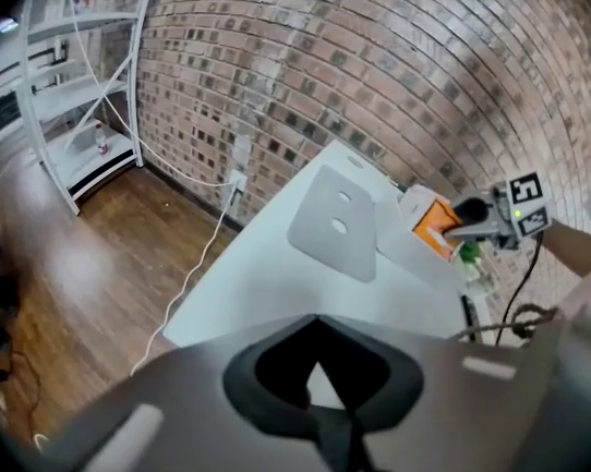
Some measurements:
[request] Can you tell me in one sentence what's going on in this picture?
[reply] A gripper holds an orange and white item at a white table beside a brick wall, with a white shelving unit standing on the wooden floor to the left.
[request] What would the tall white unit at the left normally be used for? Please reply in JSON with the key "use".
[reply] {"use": "storing or displaying things on its shelves"}
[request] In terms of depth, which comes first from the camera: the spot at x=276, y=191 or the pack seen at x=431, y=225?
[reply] pack seen at x=431, y=225
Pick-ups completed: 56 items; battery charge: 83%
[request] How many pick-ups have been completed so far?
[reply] So far, 56 items have been picked up.
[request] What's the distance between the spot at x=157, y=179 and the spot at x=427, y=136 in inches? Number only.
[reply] 58.7
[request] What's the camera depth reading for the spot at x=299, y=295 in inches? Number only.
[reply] 5.6
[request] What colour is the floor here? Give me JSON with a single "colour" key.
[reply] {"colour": "brown"}
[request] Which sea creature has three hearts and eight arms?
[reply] An octopus
